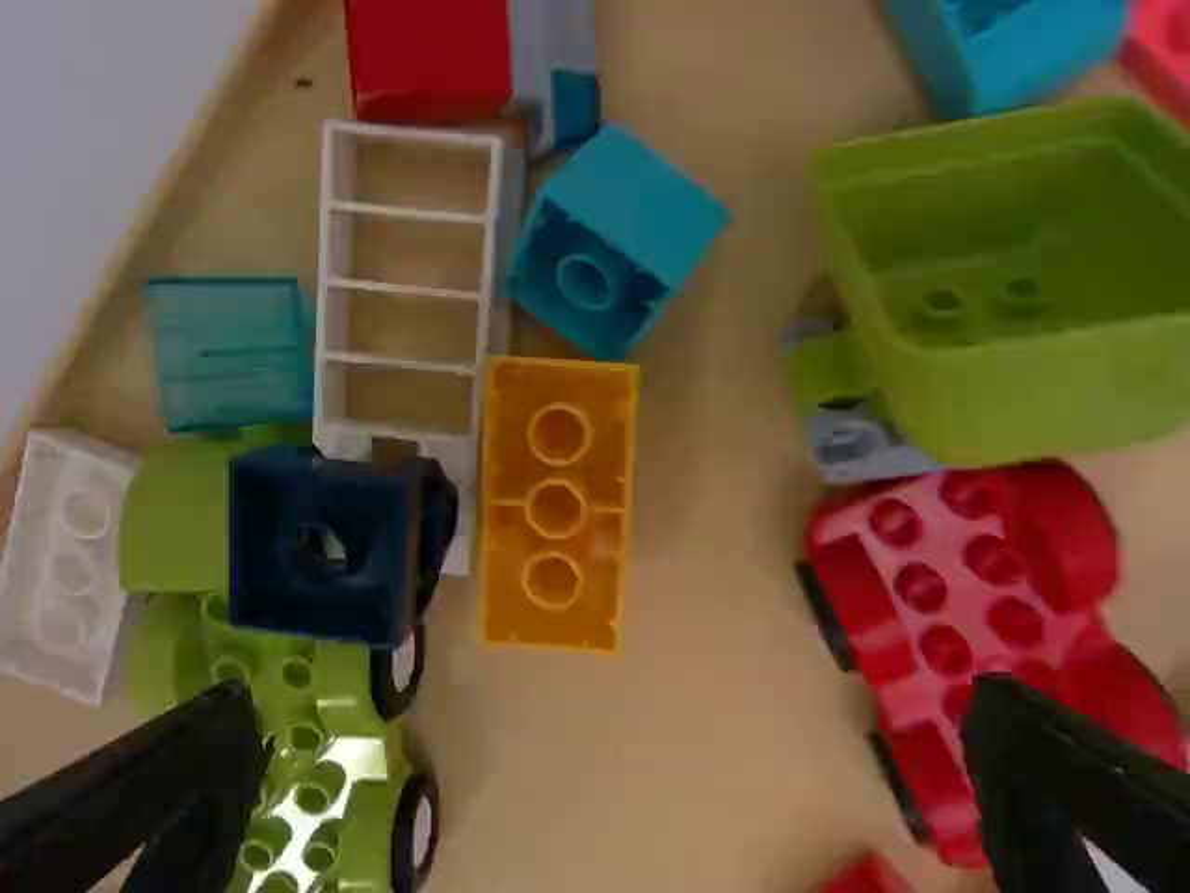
Input: Is the breadth of the dark blue block seen at (317, 605) smaller than 3 cm? Return a boolean.
Output: false
Input: Length of the orange-yellow brick seen at (556, 594)? Report lengths in centimetres. Number only.
Output: 6.3
Input: Find the real distance, not the image one, between the teal brick seen at (640, 205) and the dark blue block seen at (317, 605). Report lengths in centimetres. Number only.
Output: 10.1
Input: I'd like to know the width of the orange-yellow brick seen at (556, 594). Report lengths in centimetres. Number only.
Output: 3.3
